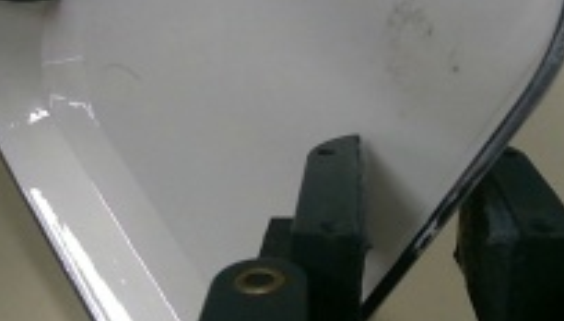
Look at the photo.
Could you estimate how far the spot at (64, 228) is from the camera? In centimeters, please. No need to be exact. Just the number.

18

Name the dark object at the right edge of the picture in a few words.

a black gripper finger

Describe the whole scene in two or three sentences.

A close-up view shows a large, glossy white object with a dark rim along its right side and a few dark specks on its surface. Black gripper parts are on either side of that rim, one of them near a rounded piece with a brass-coloured ring. The background is a plain beige surface.

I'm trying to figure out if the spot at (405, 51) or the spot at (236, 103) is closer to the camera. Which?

spot at (405, 51)

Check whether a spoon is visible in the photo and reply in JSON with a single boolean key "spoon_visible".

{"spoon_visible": false}

